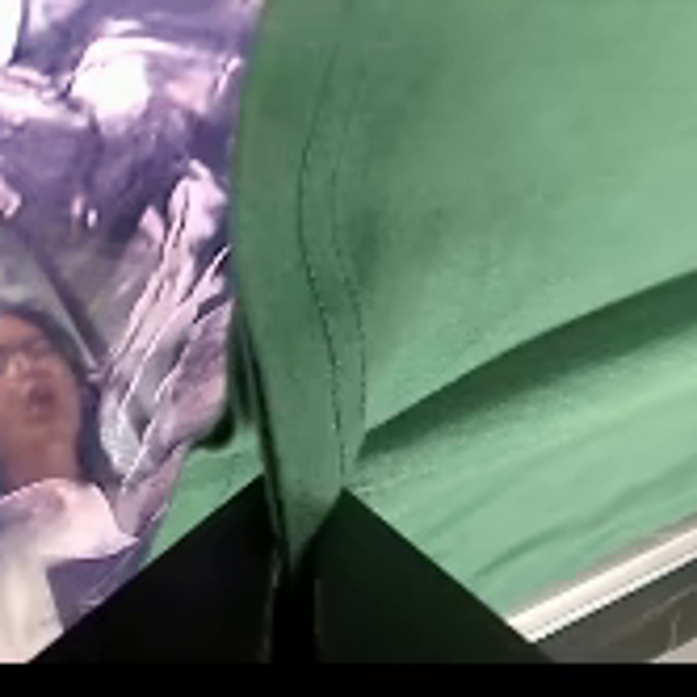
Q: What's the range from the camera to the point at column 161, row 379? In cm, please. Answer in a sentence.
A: From the lens, the point at column 161, row 379 is about 21.9 centimeters away.
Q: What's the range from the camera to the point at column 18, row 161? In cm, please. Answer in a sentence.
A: From the lens, the point at column 18, row 161 is about 16.1 centimeters away.
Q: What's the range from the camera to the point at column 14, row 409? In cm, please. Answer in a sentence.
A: From the lens, the point at column 14, row 409 is about 19.9 centimeters away.
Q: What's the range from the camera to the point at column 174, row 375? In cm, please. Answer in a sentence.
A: From the lens, the point at column 174, row 375 is about 22.0 centimeters away.
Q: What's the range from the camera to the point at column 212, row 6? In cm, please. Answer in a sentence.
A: From the lens, the point at column 212, row 6 is about 16.3 centimeters away.
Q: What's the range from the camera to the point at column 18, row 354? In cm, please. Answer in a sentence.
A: From the lens, the point at column 18, row 354 is about 19.0 centimeters away.
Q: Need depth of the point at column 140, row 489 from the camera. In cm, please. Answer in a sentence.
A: Seen from the camera, the point at column 140, row 489 lies at a depth of 24.1 centimeters.
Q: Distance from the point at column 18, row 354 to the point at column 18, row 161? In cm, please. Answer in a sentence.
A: distance from the point at column 18, row 161 to the point at column 18, row 354 is roughly 4.4 centimeters
